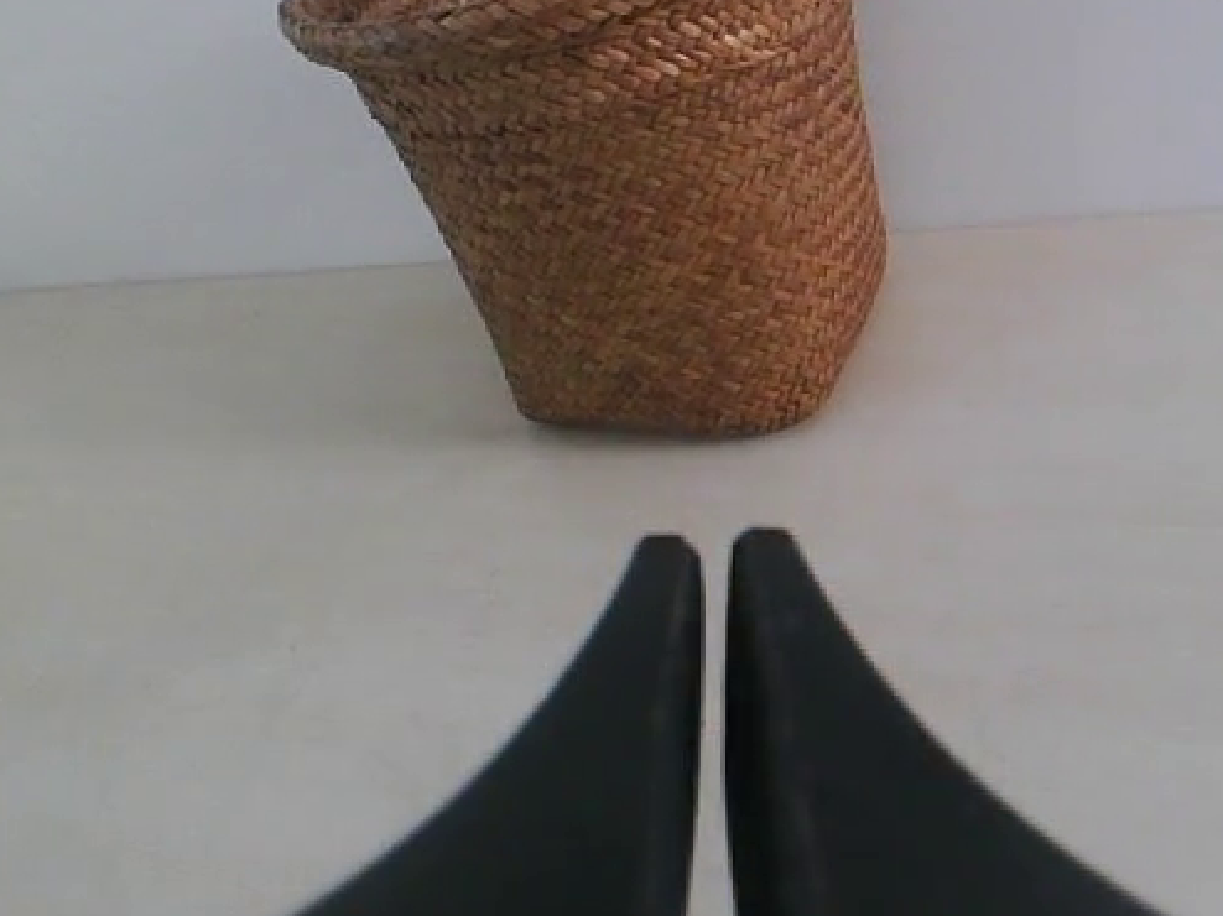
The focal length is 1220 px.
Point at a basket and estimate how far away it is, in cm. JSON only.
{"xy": [620, 125], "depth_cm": 46.6}
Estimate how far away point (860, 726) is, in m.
0.082
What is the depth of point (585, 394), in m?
0.572
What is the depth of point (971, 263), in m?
0.656
